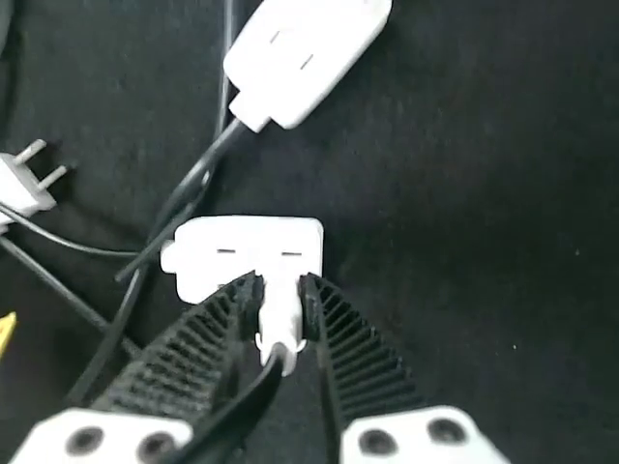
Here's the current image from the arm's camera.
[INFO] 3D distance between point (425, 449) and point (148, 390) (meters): 0.052
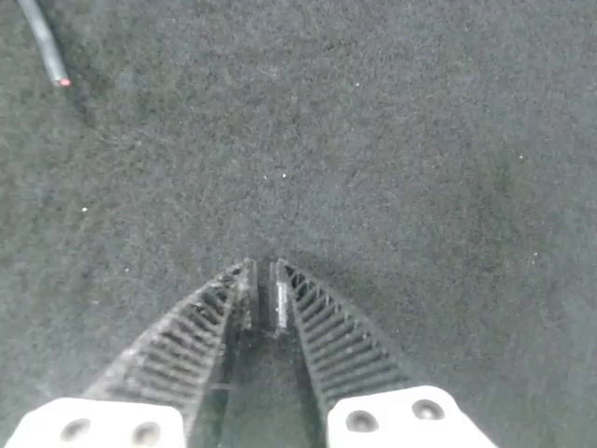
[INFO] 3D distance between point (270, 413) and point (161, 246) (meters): 0.062
